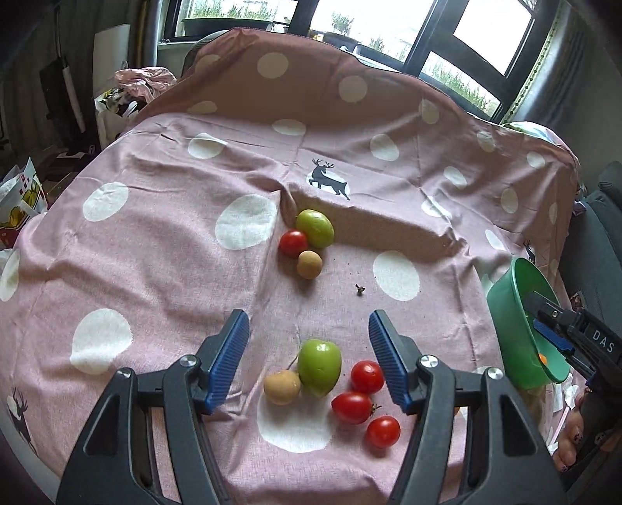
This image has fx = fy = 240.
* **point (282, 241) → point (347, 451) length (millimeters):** 201
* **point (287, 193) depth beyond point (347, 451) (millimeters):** 121
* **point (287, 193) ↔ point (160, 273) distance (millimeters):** 157
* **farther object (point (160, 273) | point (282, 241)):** point (282, 241)
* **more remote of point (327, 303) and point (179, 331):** point (327, 303)
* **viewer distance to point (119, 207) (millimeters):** 210
